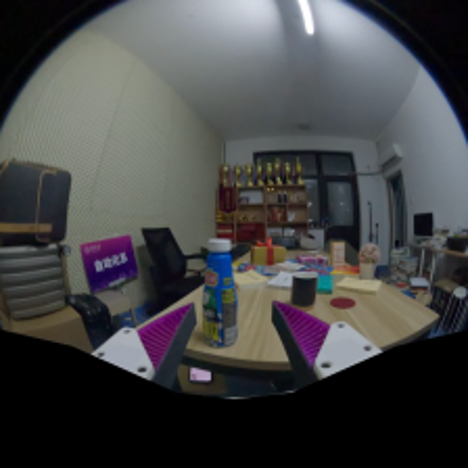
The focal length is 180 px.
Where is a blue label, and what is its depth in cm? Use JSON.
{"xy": [218, 293], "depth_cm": 32.2}
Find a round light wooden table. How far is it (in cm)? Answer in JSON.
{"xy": [262, 324], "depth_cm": 41.5}
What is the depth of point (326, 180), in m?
3.384
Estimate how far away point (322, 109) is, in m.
2.297
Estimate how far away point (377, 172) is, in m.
2.977
